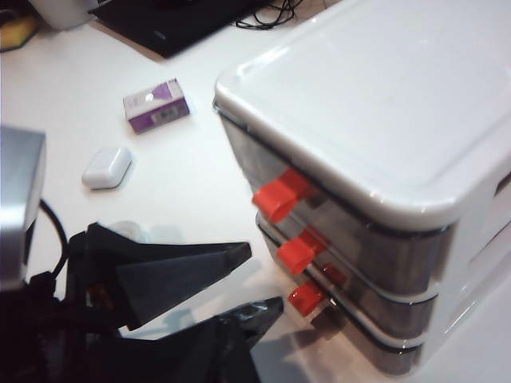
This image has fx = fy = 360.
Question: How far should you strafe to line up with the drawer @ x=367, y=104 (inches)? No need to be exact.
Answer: 2 in right

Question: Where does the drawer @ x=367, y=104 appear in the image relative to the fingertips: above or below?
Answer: above

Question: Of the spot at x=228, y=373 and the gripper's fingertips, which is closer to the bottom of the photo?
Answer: the spot at x=228, y=373

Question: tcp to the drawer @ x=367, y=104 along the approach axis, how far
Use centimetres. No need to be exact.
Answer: 8 cm

